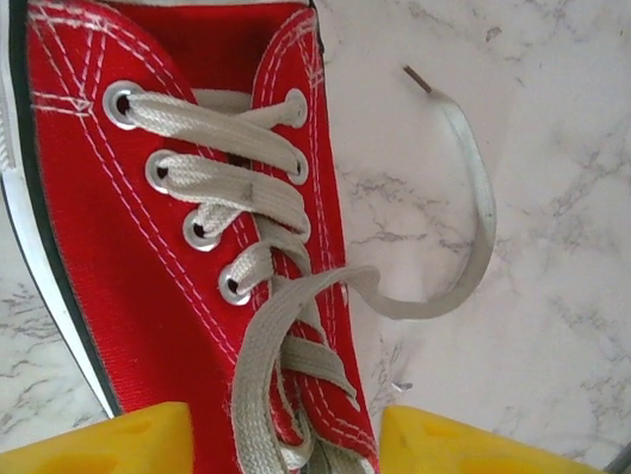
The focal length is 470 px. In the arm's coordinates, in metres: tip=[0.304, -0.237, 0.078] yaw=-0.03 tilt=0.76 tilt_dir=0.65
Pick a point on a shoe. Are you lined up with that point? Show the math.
Shoe: at (142, 237)
Going straight down, the gripper lands at: (286, 428)
Offset right in the picture ≈ -0.017 m
Offset up in the picture ≈ 0.040 m
Picture right, in the arm's axes = (cos(yaw), sin(yaw)) = (cos(-0.03), sin(-0.03)) = (1.000, -0.030)
Picture up, in the arm's axes = (-sin(yaw), cos(yaw)) = (0.030, 1.000)
Move = offset right * picture right + offset up * picture up = -0.017 * (1.000, -0.030) + 0.040 * (0.030, 1.000) = (-0.016, 0.041) m
Target = tip + move = (0.304, -0.237) + (-0.016, 0.041) = (0.288, -0.196) m
Length of the move = sqrt((-0.016)^2 + 0.041^2) = 0.044 m
Lined up (within 0.02 m)? 0.044 >= 0.02, so no
